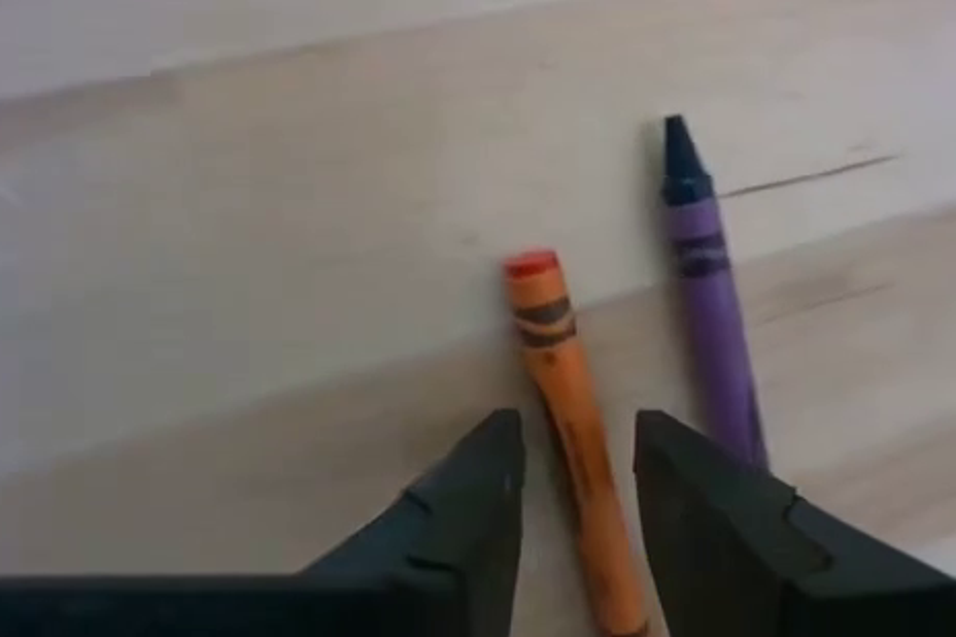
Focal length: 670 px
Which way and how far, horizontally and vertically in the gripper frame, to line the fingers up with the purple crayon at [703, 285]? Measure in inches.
right by 0.8 in, up by 0.9 in

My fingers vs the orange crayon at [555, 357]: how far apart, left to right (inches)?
left by 0.2 in

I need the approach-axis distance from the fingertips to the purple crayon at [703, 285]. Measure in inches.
0.3 in

